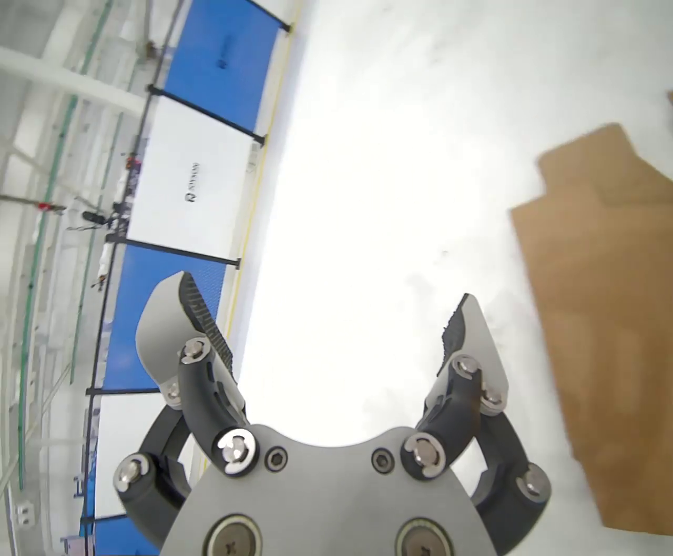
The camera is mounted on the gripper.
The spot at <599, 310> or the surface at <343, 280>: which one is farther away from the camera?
The surface at <343, 280>.
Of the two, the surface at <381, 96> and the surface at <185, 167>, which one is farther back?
The surface at <185, 167>.
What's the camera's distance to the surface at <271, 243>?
0.4 m.
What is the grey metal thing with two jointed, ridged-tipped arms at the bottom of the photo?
It is a two-fingered robot gripper.
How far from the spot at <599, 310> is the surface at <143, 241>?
2.9 m.
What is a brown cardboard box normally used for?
Packing, storing or shipping things
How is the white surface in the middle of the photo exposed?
Very bright and overexposed
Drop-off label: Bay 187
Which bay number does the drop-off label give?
Bay 187
